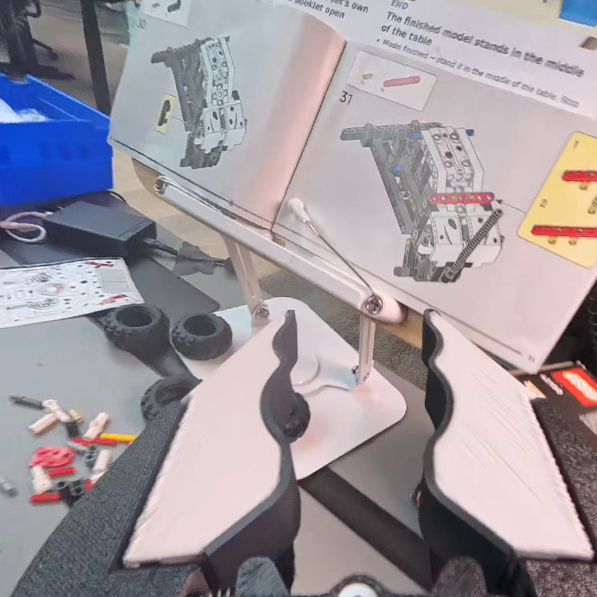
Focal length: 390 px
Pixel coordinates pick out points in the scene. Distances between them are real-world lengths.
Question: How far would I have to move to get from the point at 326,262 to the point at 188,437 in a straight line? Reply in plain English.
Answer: Roughly 188 millimetres in a straight line.

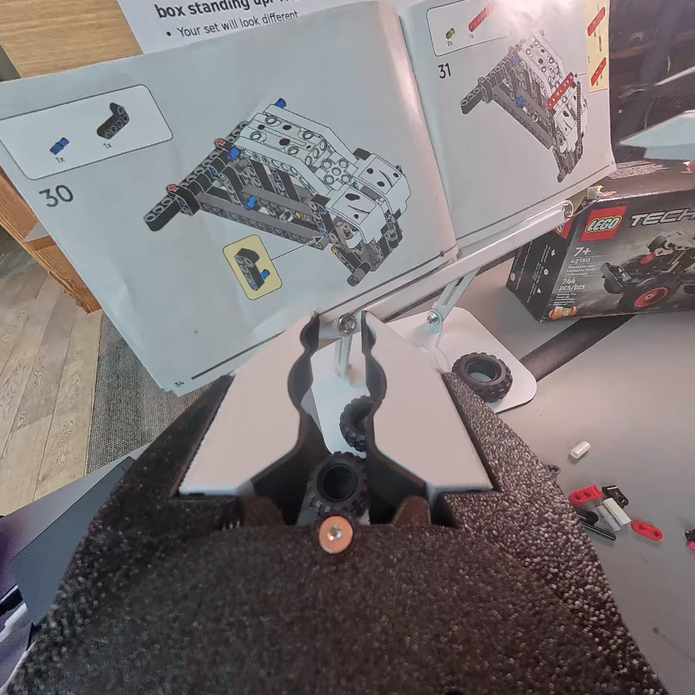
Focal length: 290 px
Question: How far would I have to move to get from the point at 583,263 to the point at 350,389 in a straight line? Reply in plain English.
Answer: Roughly 277 millimetres in a straight line.

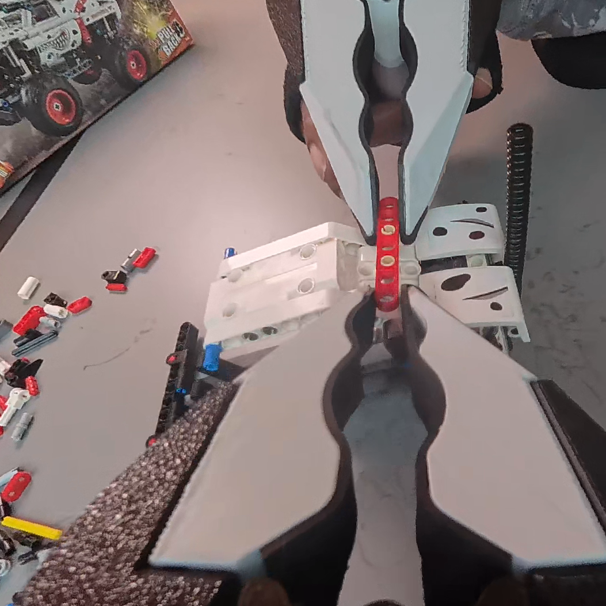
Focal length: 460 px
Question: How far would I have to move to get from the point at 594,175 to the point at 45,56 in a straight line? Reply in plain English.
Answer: Roughly 485 millimetres in a straight line.

